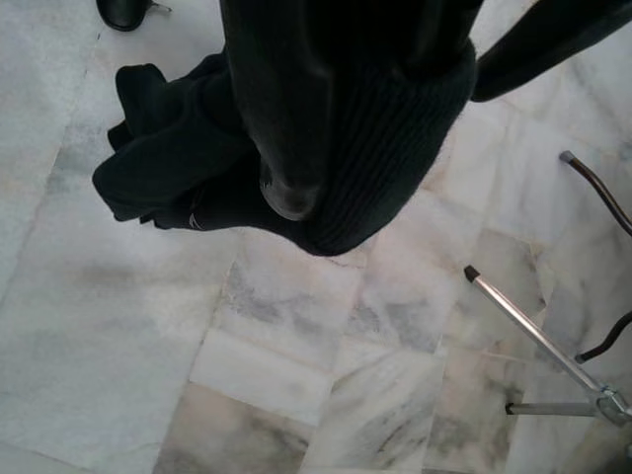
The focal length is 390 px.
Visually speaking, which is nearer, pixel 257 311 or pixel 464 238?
pixel 257 311

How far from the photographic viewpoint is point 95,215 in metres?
0.63

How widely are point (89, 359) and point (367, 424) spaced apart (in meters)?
0.59

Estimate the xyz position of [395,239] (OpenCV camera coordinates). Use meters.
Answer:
(0.168, -0.009, 0.850)

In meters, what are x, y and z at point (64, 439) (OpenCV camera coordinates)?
(-0.436, 0.338, 0.668)

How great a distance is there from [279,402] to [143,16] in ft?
2.38

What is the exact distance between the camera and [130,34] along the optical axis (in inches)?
23.26

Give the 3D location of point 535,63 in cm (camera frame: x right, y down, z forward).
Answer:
(8.5, -7.1, 15.3)

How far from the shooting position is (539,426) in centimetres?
111.8

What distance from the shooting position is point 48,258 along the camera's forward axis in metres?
0.62

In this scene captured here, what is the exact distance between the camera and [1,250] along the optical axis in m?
0.59

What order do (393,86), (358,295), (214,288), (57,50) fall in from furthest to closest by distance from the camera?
(358,295), (214,288), (57,50), (393,86)

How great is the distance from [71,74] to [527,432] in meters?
1.35

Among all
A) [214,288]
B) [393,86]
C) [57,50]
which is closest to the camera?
[393,86]

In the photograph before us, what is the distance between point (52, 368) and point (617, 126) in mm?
1419

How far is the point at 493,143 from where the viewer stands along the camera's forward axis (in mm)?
917

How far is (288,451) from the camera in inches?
32.49

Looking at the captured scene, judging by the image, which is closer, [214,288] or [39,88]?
[39,88]

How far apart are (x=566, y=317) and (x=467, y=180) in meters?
0.53

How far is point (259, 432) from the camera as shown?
79.3cm

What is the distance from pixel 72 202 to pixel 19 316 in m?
0.20

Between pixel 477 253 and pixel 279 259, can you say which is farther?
pixel 477 253

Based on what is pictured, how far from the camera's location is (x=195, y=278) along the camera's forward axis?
0.70m
